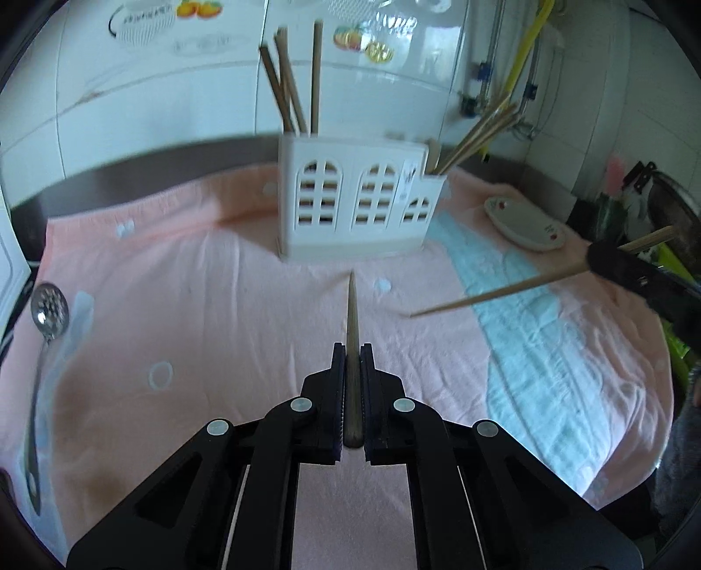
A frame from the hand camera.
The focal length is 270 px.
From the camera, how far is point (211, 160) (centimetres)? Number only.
30.4
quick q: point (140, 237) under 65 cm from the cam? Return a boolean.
True
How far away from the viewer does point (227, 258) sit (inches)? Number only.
11.3
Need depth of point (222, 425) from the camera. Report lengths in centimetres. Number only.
6.3
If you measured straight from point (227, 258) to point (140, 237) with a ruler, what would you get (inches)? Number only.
5.7
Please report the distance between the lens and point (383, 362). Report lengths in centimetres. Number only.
22.0
